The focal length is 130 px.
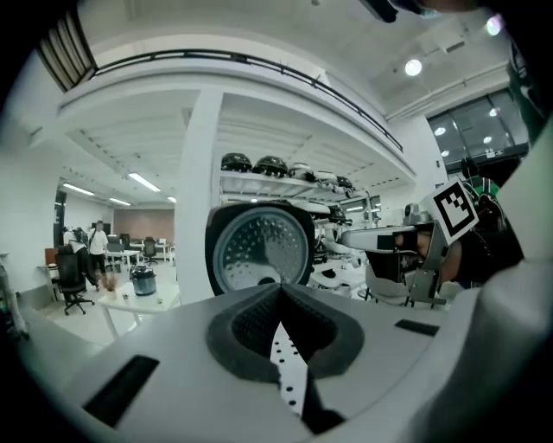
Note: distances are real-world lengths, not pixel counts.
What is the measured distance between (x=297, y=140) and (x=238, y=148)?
3.592ft

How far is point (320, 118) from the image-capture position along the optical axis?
1267mm

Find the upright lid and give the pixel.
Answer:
[262,252]

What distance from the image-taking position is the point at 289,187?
1.32 m

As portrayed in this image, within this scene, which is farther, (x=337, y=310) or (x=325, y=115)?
(x=325, y=115)

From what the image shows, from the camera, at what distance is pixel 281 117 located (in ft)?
4.08

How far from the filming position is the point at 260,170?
1.08 metres

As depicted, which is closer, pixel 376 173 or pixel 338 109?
pixel 338 109

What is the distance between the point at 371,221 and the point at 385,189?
359.3cm

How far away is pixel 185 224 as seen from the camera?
709 millimetres

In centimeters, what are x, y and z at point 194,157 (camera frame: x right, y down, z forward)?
(-56.4, -41.8, 74.9)

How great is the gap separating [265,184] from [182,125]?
1.38m

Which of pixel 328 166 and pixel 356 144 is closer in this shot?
pixel 356 144

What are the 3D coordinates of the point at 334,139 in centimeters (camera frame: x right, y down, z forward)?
(82.2, -115.6, 163.0)

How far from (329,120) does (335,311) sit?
1898mm

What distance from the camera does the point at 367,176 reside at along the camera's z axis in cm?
344.4

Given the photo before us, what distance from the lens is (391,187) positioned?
363.2cm

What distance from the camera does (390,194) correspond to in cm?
366.1
